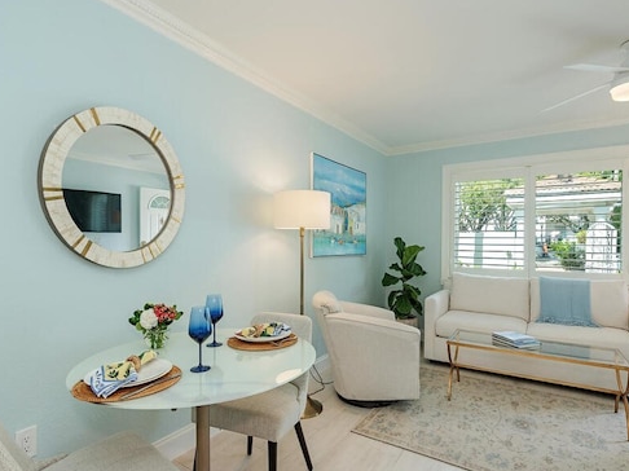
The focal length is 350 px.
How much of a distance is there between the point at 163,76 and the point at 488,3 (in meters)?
1.81

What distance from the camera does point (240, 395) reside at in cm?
108

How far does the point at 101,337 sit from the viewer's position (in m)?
1.69

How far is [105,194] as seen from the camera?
1.72 meters

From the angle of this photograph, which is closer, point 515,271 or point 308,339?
point 308,339

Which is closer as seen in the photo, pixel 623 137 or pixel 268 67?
pixel 268 67

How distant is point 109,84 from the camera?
177 cm

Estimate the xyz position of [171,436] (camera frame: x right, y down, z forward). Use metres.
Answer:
(-0.83, 1.17, 2.01)

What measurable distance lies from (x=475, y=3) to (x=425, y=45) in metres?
0.43

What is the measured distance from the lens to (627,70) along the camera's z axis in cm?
220

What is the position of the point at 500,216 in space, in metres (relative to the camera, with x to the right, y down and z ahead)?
(2.14, -0.21, 4.06)

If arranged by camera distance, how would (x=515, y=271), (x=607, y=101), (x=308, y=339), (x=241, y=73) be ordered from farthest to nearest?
(x=515, y=271), (x=607, y=101), (x=241, y=73), (x=308, y=339)

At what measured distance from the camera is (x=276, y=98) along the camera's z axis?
2.85 m

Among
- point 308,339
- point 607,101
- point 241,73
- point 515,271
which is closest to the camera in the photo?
point 308,339

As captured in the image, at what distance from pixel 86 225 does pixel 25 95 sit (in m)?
0.58

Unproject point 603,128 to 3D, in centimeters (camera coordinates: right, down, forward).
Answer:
(294, -108, 360)

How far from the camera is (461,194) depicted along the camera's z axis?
431 centimetres

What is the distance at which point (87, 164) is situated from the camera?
165 centimetres

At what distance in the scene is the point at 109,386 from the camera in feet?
3.51

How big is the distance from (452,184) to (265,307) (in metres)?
2.91

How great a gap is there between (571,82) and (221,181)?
2782 millimetres

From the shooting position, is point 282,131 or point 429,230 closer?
point 282,131

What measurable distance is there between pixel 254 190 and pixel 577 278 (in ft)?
11.1
